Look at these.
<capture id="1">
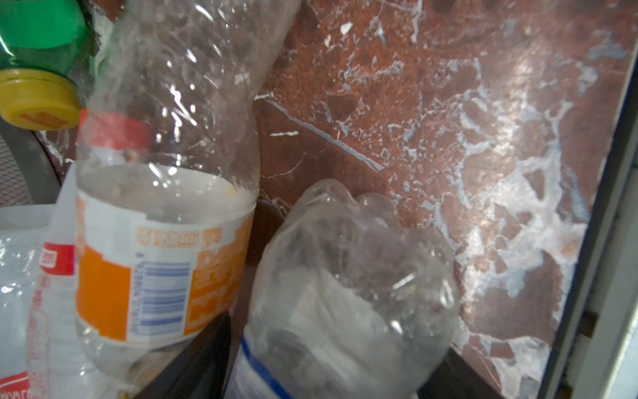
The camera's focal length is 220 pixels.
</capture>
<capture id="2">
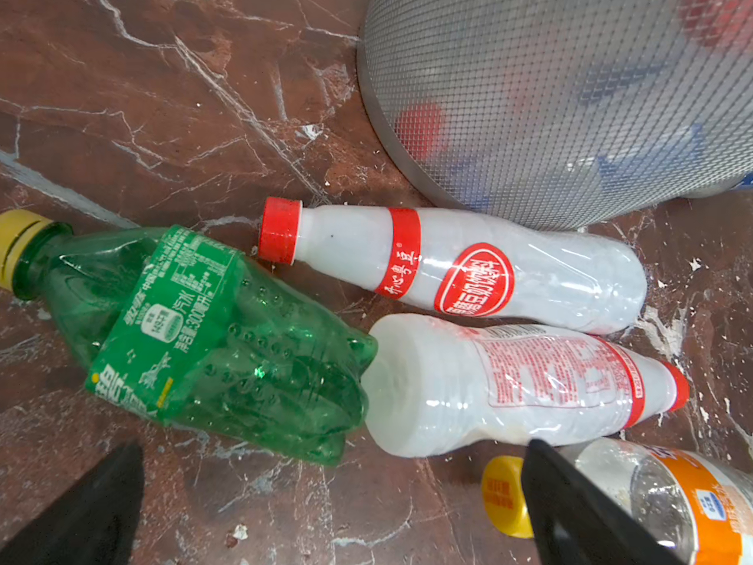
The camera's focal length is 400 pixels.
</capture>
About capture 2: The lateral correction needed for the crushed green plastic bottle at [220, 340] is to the left.
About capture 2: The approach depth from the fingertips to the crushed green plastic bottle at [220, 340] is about 0.06 metres.
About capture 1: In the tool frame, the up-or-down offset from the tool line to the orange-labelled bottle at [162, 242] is 0.05 metres up.
